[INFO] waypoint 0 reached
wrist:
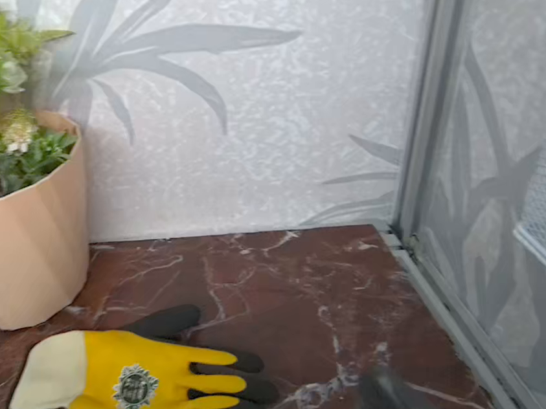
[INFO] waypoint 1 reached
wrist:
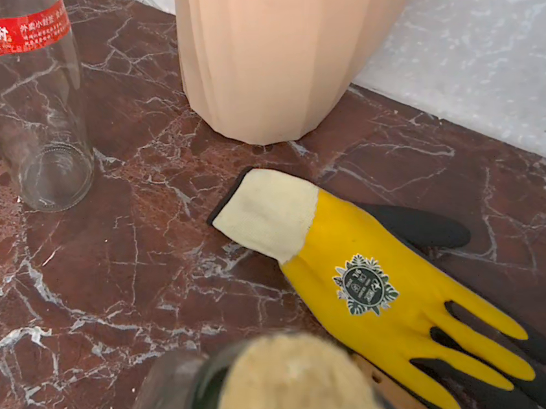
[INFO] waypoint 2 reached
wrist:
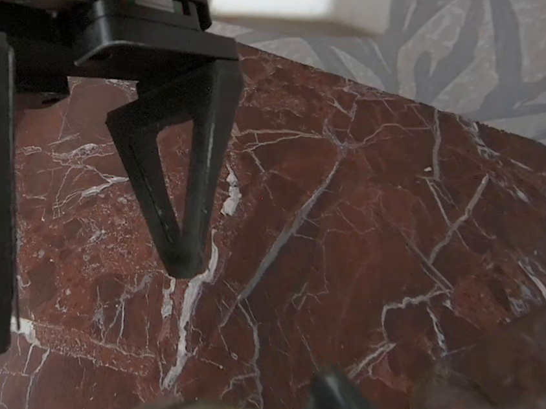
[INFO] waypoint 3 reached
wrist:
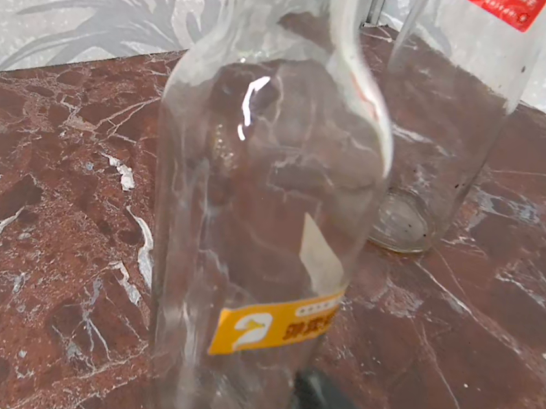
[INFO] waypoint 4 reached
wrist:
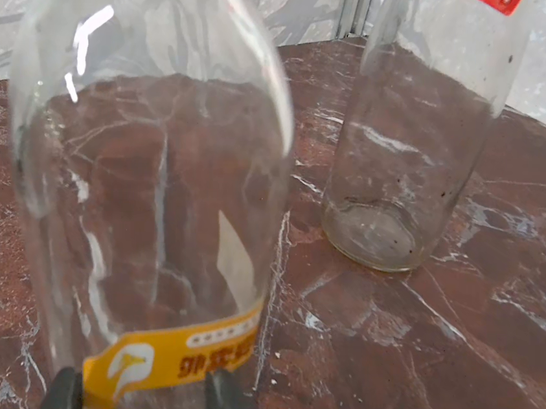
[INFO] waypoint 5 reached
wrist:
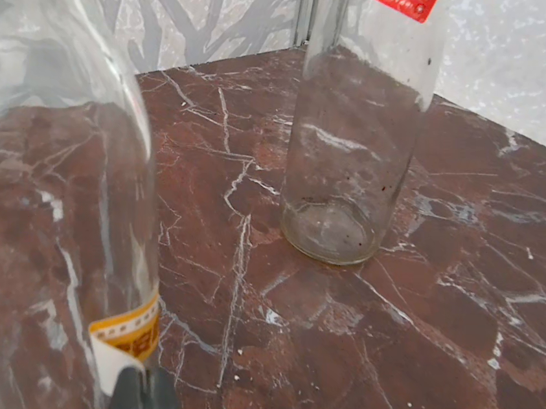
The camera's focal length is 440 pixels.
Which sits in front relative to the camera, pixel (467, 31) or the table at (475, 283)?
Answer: the table at (475, 283)
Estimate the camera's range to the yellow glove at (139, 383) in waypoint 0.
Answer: 42.1 cm
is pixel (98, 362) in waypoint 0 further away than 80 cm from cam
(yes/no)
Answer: no
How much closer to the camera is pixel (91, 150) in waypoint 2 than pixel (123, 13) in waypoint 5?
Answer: 16.3 cm
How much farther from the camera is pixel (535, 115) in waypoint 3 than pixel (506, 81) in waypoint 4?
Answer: 30.9 cm
